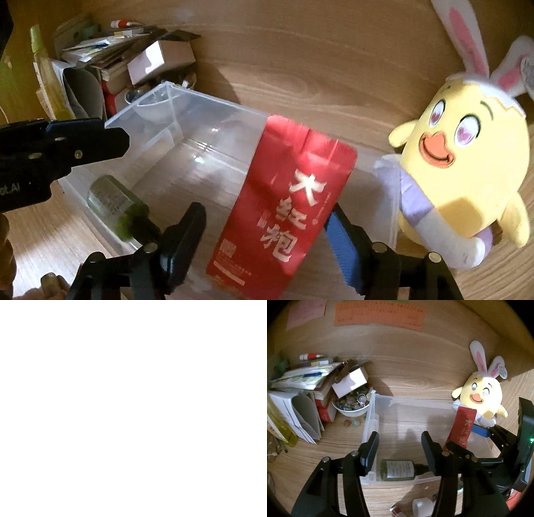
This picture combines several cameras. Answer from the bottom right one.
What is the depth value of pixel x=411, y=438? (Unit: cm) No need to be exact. ~23 centimetres
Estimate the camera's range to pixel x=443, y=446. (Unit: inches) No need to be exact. ~9 inches
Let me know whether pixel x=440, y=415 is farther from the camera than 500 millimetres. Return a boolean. false
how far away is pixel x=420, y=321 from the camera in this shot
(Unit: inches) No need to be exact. ~7 inches
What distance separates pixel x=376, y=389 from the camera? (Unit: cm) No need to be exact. ~29 centimetres
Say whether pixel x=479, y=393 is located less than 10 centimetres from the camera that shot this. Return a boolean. false
